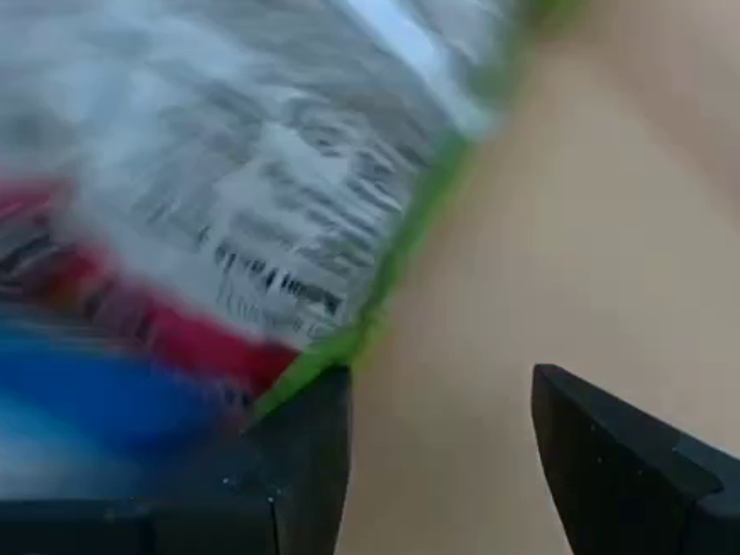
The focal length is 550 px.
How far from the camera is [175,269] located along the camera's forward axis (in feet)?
0.38

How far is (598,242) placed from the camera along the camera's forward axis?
5.13 inches

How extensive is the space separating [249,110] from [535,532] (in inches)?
4.36

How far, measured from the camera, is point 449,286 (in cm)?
13.1

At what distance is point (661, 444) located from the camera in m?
0.07

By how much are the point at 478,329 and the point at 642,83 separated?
77 millimetres

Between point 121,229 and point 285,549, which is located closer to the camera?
point 285,549

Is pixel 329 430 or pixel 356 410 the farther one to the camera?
pixel 356 410

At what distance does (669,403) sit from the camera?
0.397 ft

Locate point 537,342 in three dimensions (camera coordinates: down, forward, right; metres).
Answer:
(0.015, 0.126, 0.039)

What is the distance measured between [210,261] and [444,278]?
2.10 inches

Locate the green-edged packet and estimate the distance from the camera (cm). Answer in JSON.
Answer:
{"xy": [198, 202], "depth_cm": 11.6}

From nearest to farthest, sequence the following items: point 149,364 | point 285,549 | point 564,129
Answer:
point 285,549 → point 149,364 → point 564,129

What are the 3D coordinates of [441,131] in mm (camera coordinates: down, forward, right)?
(-34, 126, 17)

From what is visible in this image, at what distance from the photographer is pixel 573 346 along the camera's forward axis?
12.5cm

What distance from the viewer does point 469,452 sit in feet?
0.40

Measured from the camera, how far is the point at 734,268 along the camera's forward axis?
12.6 centimetres

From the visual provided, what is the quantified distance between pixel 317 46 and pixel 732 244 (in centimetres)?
10.8
